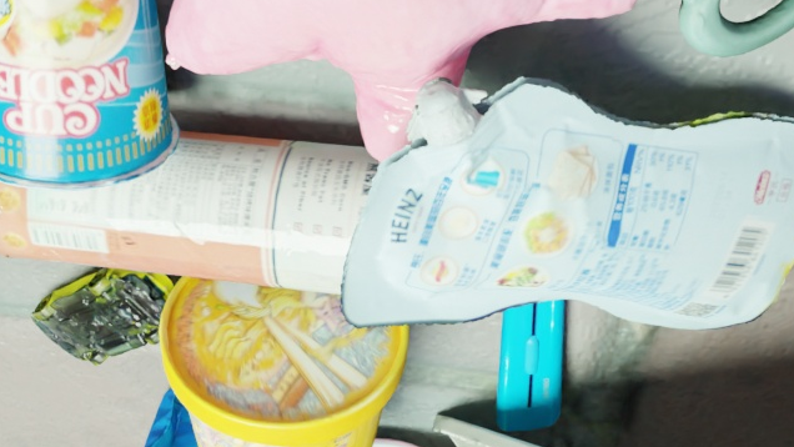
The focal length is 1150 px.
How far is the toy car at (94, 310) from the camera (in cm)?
62.9
